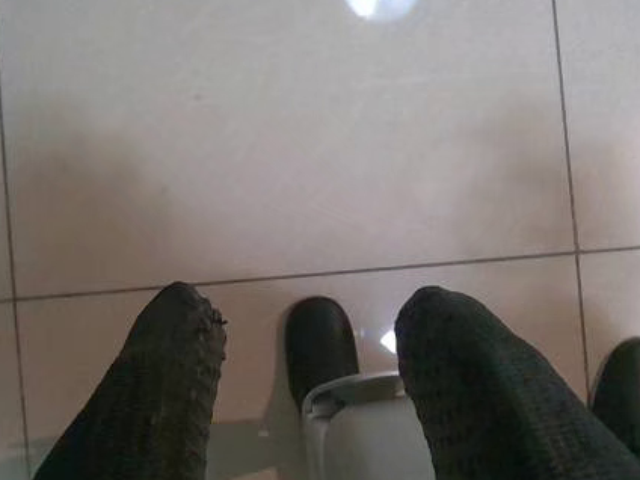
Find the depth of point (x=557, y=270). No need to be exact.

64 centimeters

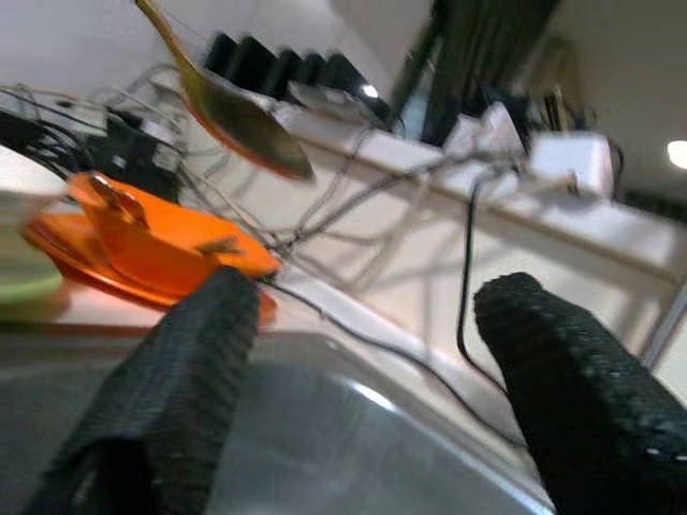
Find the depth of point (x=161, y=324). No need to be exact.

8 centimeters

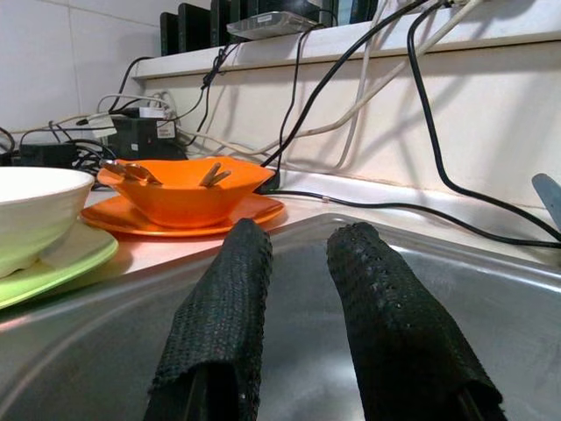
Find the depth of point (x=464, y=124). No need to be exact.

41 centimeters

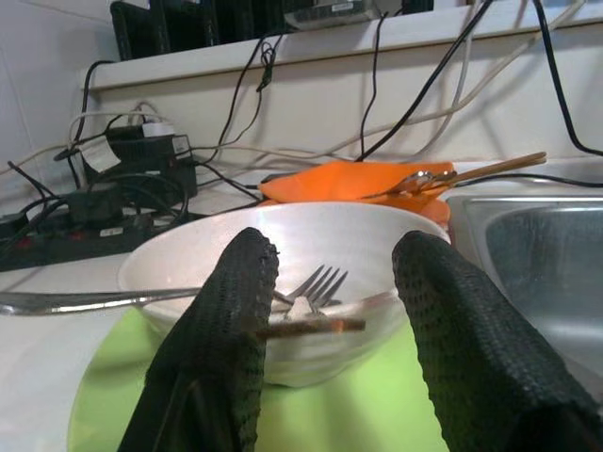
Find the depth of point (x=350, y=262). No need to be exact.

24 centimeters

